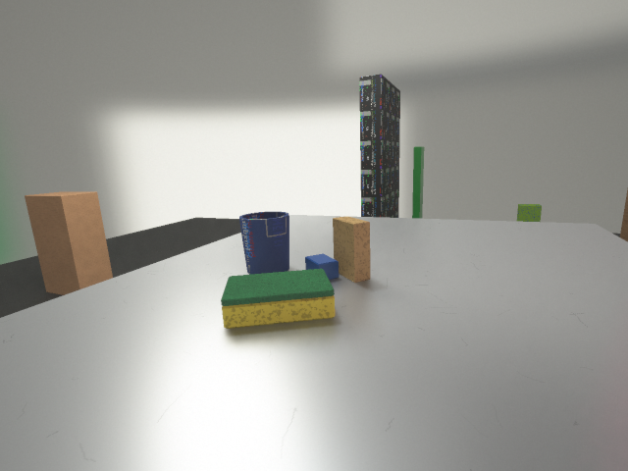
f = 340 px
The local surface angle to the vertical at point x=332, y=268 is 1°.
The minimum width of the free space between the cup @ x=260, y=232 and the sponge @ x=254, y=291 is 6.9 centimetres.
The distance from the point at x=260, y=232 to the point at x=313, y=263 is 7.8 centimetres.
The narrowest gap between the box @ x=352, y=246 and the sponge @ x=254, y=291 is 4.6 centimetres.
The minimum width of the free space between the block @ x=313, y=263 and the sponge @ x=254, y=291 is 3.2 centimetres.
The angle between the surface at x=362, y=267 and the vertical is 0°.
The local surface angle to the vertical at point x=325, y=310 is 0°.
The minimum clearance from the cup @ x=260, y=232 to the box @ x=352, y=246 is 6.0 centimetres.
